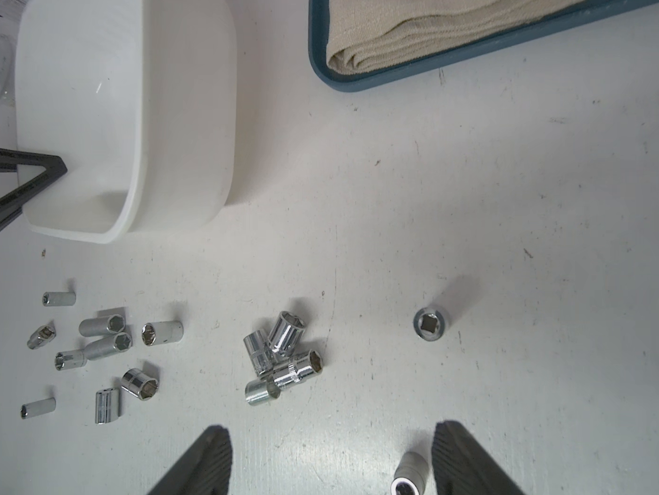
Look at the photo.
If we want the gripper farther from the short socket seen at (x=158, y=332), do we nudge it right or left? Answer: right
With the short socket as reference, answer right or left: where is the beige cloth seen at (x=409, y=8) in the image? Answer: right
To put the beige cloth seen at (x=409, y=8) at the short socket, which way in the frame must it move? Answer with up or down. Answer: down
